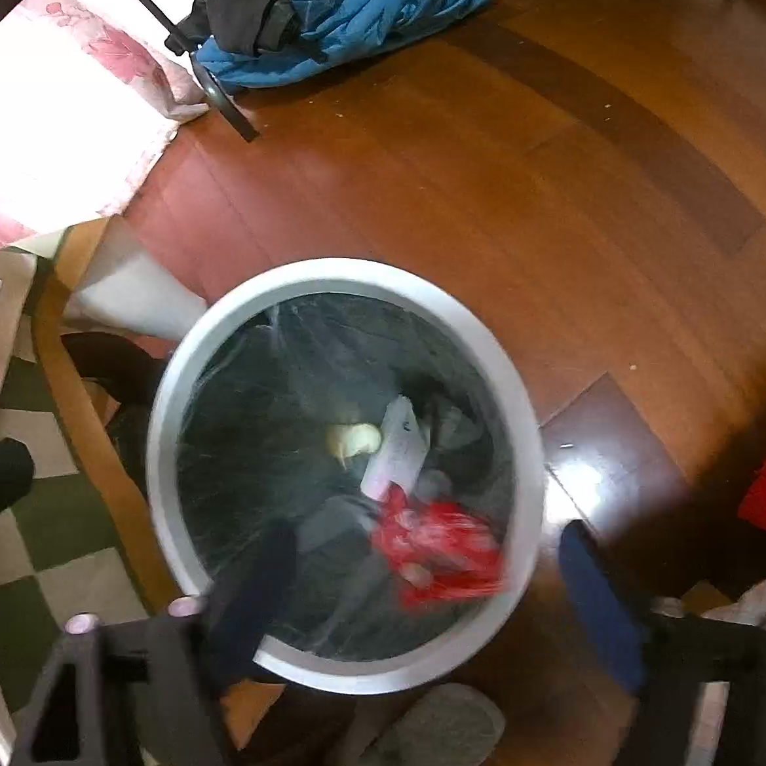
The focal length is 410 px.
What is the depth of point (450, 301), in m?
0.186
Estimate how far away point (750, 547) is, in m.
0.357
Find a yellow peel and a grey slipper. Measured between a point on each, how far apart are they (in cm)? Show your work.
Yellow peel: at (355, 441), depth ~ 40.0 cm
Grey slipper: at (437, 739), depth ~ 36.6 cm
Gap in the image plane ~ 36.5 cm
Depth gap = 40.0 - 36.6 = 3.4 cm
Straight-line distance = sqrt(gap in the image plane**2 + depth gap**2) = sqrt(36.5**2 + 3.4**2) = 36.7 cm
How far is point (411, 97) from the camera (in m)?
0.498
